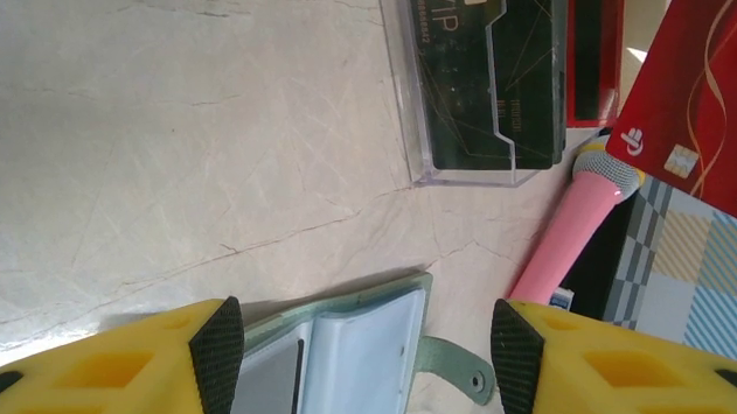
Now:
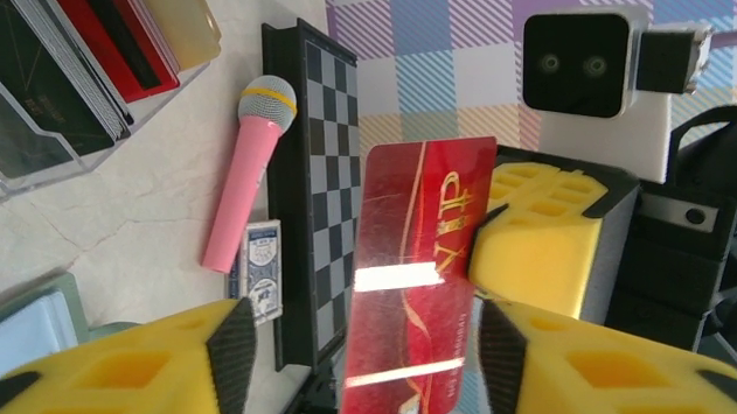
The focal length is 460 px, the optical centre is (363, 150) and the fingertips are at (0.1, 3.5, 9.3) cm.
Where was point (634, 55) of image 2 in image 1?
out of view
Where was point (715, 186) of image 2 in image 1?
out of view
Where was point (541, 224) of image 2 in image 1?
out of view
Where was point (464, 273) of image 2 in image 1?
out of view
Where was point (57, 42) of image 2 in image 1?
[557, 51]
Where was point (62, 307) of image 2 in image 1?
[421, 305]
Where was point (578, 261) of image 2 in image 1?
out of view
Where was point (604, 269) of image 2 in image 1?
out of view
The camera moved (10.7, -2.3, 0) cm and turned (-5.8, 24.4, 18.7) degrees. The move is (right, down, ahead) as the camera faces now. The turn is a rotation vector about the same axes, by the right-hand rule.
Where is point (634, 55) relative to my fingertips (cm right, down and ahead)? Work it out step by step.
Same point in image 1: out of view, so can't triangulate
Depth ≈ 16.9 cm
Right of the camera ≈ 10.1 cm
Down from the camera ≈ -3.6 cm
Offset = (right, down, depth) − fingertips = (10.1, -3.6, 16.9) − (0.1, 3.5, 9.3) = (10.0, -7.1, 7.6) cm
If I closed now, would that point be between the fingertips? no
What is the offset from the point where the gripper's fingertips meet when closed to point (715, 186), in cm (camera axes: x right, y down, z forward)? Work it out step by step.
Same point in image 1: out of view, so can't triangulate
Depth ≈ 20.9 cm
Right of the camera ≈ 16.2 cm
Down from the camera ≈ 1.6 cm
Offset = (right, down, depth) − fingertips = (16.2, 1.6, 20.9) − (0.1, 3.5, 9.3) = (16.1, -1.9, 11.6) cm
If I closed now, would that point be between the fingertips? no
